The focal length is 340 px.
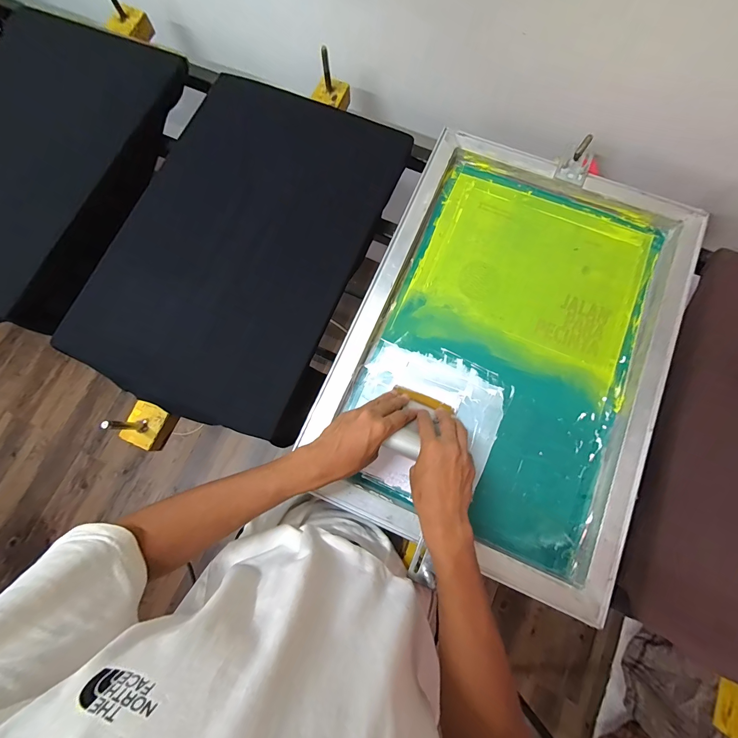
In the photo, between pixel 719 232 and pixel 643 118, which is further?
pixel 719 232

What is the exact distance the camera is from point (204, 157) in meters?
0.636

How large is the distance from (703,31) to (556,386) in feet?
1.828

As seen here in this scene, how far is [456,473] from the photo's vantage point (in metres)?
0.385

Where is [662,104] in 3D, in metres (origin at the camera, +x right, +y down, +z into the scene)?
(0.490, -0.441, 0.562)

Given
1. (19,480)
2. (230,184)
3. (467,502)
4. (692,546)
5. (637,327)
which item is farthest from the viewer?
(19,480)

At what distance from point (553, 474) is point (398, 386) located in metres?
0.263

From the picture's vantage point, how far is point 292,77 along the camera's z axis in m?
1.051

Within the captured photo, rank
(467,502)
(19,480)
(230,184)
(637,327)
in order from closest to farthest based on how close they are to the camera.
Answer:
(467,502)
(637,327)
(230,184)
(19,480)

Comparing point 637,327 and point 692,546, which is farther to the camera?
point 637,327

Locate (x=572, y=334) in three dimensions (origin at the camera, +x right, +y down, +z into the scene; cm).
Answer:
(33.2, -5.7, 54.9)

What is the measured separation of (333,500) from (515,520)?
0.869ft

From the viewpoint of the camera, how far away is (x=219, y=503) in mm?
355

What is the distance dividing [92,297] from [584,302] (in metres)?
0.820

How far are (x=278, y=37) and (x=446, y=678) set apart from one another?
1429 millimetres

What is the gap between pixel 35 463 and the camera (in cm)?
139.5

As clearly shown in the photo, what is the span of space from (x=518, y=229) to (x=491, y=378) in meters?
0.274

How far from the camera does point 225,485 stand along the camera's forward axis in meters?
0.365

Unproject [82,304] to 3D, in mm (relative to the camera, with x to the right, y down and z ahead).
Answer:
(-478, -108, 562)

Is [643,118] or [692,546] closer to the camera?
[692,546]

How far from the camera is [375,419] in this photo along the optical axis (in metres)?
0.404

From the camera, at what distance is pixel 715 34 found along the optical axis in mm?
487

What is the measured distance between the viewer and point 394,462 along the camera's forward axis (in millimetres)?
510
